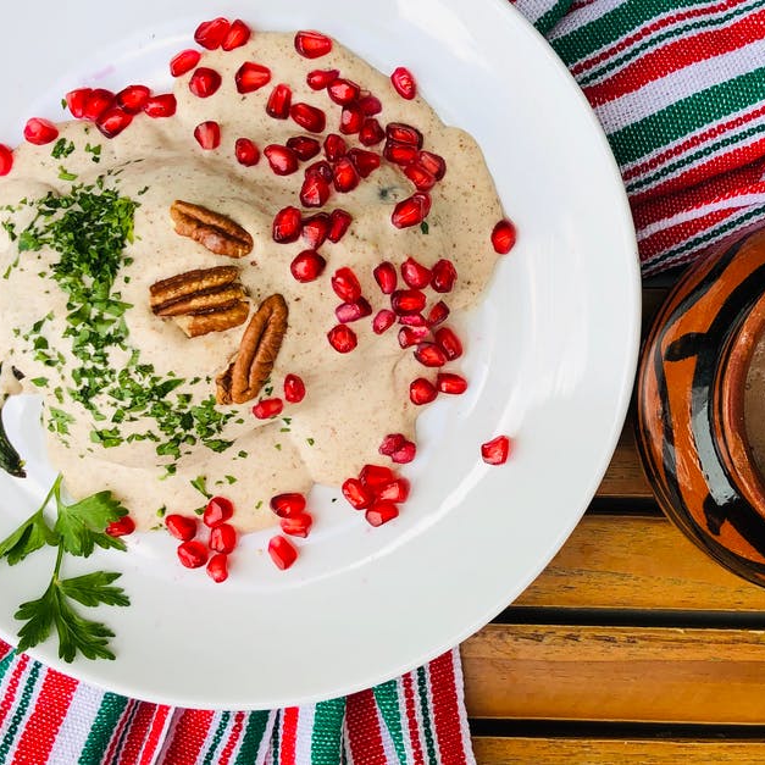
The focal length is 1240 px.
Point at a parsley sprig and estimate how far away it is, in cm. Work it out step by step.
Location: (75, 589)
Edges: (61, 478), (67, 661)
Apparent size = √((67 - 61)² + (661 - 478)²) = 183 px
Actual size ≈ 5.9 cm
Distance from the camera = focal length · actual size / apparent size = 1240 · 5.9 / 183 = 40.0 cm
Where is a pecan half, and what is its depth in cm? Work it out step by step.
Location: (254, 354)
Edges: (229, 403), (282, 297)
Apparent size = √((282 - 229)² + (403 - 297)²) = 119 px
Actual size ≈ 3.6 cm
Distance from the camera = focal length · actual size / apparent size = 1240 · 3.6 / 119 = 37.5 cm
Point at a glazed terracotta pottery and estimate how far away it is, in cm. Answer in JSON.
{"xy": [743, 498], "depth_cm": 34.2}
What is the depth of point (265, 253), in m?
0.372
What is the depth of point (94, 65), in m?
0.392
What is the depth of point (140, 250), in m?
0.368
